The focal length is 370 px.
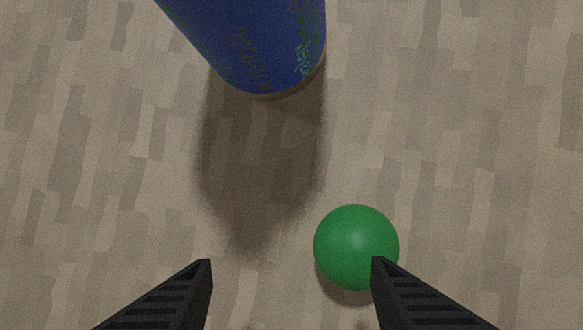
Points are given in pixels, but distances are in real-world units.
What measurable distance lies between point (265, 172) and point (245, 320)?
85 mm

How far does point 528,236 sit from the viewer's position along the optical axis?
196 mm

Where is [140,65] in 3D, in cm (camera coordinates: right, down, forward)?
(-9.5, -6.3, 23.2)

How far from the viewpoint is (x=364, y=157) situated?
8.28 inches

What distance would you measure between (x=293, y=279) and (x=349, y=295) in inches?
1.26

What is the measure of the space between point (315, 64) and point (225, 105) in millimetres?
60

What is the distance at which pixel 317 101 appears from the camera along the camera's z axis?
217 millimetres

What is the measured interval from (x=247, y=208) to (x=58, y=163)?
0.124 metres

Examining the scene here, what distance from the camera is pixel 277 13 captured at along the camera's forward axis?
12.9 cm

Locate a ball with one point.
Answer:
(353,245)

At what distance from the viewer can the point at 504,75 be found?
0.677 ft

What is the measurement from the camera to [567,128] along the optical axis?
20.0 centimetres

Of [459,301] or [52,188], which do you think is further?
[52,188]

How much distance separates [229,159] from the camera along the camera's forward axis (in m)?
0.219

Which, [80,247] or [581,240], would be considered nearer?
[581,240]

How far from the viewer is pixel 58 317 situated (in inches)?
8.66

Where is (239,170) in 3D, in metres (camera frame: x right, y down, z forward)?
(-0.031, 0.003, 0.217)
